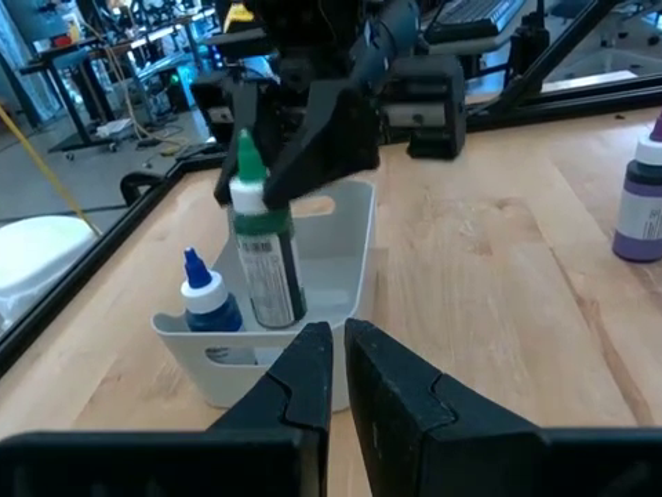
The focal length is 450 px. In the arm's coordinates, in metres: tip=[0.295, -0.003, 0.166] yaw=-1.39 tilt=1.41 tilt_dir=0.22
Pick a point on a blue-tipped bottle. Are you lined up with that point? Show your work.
Blue-tipped bottle: at (208, 293)
Spot straight below the gripper: below the picture
Error right in the picture ≈ -0.078 m
Error up in the picture ≈ 0.144 m
Picture right, in the arm's axes = (cos(yaw), sin(yaw)) = (cos(-1.39), sin(-1.39)) = (0.180, -0.984)
Picture up, in the arm's axes = (-sin(yaw), cos(yaw)) = (0.984, 0.180)
Move = error right × picture right + error up × picture up = -0.078 × (0.180, -0.984) + 0.144 × (0.984, 0.180) = (0.128, 0.103) m
Goal = tip + move = (0.295, -0.003) + (0.128, 0.103) = (0.423, 0.100) m
Distance to move = √(0.128² + 0.103²) = 0.164 m
Lined up (within 0.02 m)? 0.164 ≥ 0.02, so no
